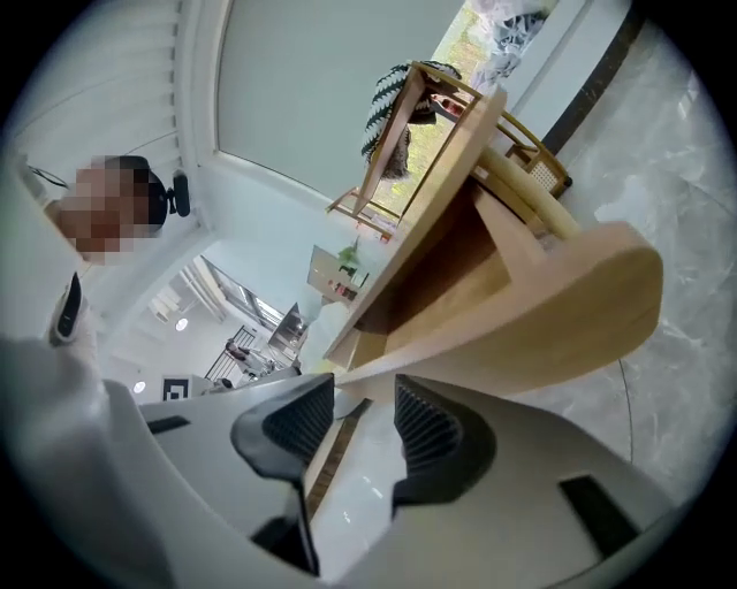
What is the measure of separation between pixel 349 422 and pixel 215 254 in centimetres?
359.5

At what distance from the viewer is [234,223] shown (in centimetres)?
177.4

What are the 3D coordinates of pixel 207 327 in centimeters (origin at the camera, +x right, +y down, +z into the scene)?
(-694.7, 145.2, 600.4)

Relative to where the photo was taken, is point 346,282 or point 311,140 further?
point 311,140

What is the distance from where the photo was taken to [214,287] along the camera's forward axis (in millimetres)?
5539

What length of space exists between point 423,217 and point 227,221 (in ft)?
8.581

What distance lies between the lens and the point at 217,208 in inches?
67.03

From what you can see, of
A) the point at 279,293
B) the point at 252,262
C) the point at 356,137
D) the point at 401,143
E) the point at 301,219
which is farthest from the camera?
the point at 279,293

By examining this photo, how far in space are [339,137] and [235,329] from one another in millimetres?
8329

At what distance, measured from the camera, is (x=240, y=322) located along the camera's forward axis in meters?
6.729

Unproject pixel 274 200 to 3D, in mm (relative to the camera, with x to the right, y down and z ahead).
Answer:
(-798, -818, 1308)

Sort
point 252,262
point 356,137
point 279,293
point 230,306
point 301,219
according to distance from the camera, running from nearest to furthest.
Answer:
1. point 356,137
2. point 301,219
3. point 252,262
4. point 279,293
5. point 230,306

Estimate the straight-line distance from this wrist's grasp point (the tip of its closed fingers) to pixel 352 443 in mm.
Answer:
1214

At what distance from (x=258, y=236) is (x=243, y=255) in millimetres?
746

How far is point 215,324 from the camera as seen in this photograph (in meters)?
6.230

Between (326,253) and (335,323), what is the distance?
62.9 centimetres

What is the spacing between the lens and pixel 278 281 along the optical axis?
7.614 ft

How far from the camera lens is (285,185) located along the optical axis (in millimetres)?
1236

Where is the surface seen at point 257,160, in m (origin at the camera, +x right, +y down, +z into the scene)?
(-1.019, -1.256, 1.229)

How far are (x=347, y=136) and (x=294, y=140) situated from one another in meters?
0.467

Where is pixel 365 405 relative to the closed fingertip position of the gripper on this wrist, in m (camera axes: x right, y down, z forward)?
(0.003, 0.723, 0.984)

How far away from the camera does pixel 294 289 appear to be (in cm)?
228.3

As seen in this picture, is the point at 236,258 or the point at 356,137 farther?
the point at 236,258

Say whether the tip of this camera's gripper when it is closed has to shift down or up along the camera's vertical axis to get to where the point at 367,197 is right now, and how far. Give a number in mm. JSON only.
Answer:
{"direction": "up", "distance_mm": 527}

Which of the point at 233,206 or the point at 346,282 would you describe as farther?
the point at 233,206

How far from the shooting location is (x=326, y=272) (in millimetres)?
1707

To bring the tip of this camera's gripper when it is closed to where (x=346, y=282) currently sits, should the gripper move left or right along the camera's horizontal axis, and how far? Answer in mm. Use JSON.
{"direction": "left", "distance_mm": 94}
